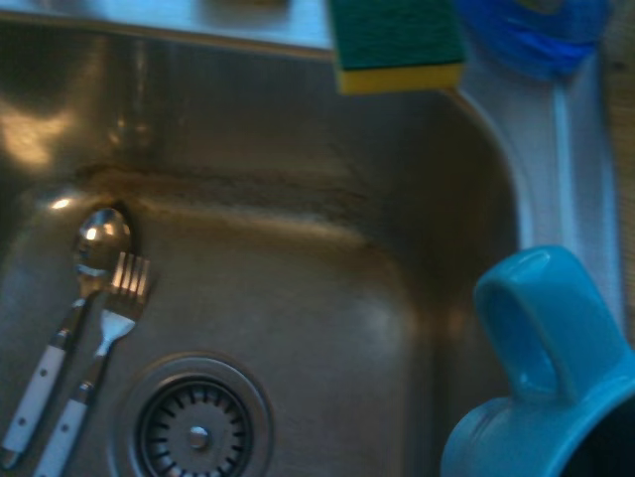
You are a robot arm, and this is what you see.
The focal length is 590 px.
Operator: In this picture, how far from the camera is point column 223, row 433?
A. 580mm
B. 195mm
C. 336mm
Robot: C
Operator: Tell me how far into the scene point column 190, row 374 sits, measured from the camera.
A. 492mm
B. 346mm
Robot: B
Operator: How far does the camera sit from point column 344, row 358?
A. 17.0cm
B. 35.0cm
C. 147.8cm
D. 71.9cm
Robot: B
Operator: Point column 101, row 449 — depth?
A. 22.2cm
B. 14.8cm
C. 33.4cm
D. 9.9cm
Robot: C
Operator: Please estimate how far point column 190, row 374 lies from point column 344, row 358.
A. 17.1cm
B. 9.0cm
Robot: B
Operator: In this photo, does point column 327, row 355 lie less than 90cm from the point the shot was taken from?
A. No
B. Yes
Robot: B
